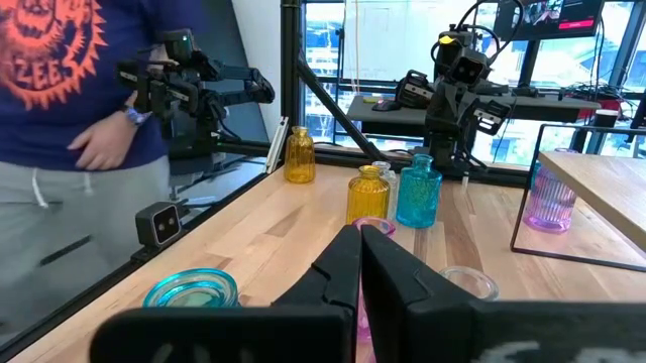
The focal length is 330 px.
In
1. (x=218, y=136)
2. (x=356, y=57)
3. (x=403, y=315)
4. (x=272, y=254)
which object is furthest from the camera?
(x=356, y=57)

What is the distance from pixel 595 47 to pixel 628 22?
1.275 ft

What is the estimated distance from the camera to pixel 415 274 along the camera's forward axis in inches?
2.76

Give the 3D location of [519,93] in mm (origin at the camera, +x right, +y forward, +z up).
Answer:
(647, 1108, 301)

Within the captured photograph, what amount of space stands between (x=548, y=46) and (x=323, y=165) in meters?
2.980

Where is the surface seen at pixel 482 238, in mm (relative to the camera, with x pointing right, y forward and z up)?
(231, 491, -86)

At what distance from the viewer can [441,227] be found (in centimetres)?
52.1

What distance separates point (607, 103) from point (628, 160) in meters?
2.461

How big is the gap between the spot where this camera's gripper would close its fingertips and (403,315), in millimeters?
49

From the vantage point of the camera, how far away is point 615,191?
28.7cm

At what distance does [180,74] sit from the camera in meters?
0.697

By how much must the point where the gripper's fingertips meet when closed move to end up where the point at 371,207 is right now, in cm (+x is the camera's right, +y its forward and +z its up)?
(5.0, 35.6, -1.8)

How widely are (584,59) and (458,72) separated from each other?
3.068 m

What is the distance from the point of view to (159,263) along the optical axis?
406 mm

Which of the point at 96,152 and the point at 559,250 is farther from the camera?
the point at 96,152

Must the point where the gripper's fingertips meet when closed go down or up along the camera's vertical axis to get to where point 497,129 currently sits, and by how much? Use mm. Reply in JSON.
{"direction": "up", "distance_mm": 109}

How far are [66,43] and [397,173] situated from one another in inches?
27.53

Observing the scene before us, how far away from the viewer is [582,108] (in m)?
1.004

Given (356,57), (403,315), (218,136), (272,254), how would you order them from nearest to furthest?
(403,315)
(272,254)
(218,136)
(356,57)

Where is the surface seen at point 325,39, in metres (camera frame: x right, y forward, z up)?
(-0.038, 3.399, 1.475)

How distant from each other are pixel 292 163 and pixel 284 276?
32.0 cm

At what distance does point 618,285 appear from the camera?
0.394 metres

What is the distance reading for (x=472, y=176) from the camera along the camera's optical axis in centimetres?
72.3

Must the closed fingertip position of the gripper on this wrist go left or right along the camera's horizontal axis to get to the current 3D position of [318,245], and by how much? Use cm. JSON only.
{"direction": "left", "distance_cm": 2.5}

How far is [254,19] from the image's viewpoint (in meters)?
2.738

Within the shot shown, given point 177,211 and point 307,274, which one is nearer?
point 307,274

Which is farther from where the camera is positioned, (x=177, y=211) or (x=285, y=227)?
(x=285, y=227)
